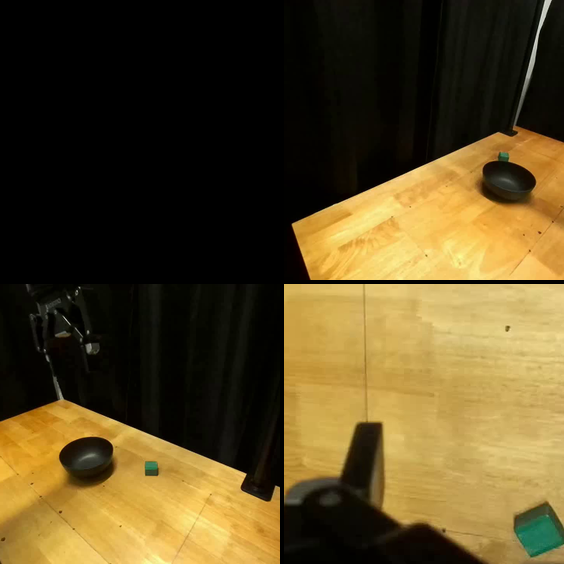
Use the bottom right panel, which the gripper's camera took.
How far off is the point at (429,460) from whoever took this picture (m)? 0.655 meters
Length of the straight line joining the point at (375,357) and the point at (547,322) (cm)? 19.8 centimeters
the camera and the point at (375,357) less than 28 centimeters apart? nope
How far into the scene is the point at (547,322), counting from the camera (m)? 0.572 meters
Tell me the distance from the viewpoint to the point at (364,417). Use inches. 26.3 inches
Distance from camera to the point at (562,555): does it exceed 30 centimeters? yep
